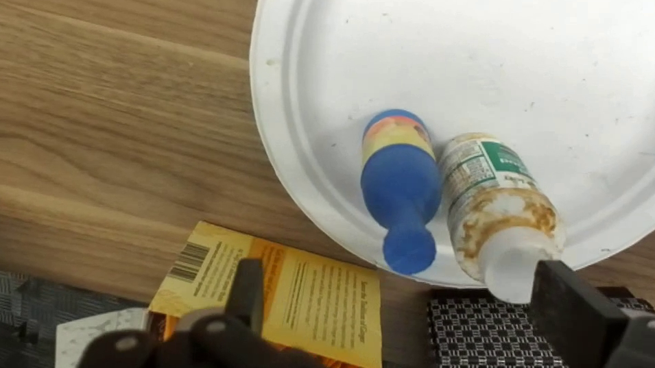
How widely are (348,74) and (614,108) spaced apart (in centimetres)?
12.6

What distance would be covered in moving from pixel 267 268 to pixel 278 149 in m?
0.07

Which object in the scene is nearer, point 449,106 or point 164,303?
point 164,303

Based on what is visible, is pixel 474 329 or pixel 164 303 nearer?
pixel 164 303

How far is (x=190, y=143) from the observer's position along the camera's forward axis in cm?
27.1

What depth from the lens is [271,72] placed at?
231 millimetres

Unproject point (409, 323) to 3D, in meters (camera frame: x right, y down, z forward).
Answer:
(0.051, 0.087, 0.309)

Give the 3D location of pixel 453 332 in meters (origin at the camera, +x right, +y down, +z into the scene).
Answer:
(0.065, 0.077, 0.260)

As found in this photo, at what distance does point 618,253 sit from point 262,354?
0.25 m

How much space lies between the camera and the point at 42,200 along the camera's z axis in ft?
0.97

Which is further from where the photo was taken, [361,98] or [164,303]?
[361,98]

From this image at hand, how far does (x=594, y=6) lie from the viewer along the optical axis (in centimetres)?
22.8

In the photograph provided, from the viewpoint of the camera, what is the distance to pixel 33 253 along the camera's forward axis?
0.31m

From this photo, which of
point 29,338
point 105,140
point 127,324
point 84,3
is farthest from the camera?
point 29,338

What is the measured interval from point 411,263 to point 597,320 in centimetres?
5.3

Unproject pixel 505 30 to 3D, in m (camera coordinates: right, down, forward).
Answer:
(0.080, -0.069, 0.235)

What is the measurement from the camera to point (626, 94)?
0.24 metres

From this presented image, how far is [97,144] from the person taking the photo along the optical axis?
0.905 feet

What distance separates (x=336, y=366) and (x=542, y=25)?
180 millimetres

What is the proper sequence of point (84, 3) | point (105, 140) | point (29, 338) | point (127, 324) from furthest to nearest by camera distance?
point (29, 338) > point (105, 140) > point (84, 3) > point (127, 324)

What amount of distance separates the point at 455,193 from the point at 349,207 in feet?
0.22

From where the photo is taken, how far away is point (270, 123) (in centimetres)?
24.2

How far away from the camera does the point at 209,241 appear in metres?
0.27
